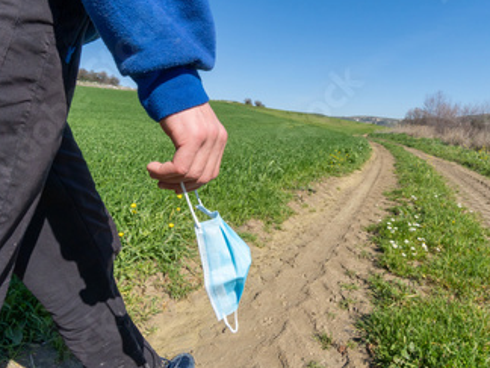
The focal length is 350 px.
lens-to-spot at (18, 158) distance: 31.0 cm
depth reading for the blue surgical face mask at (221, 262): 41.0 cm
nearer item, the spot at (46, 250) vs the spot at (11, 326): The spot at (46, 250)
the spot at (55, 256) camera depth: 42.6 cm
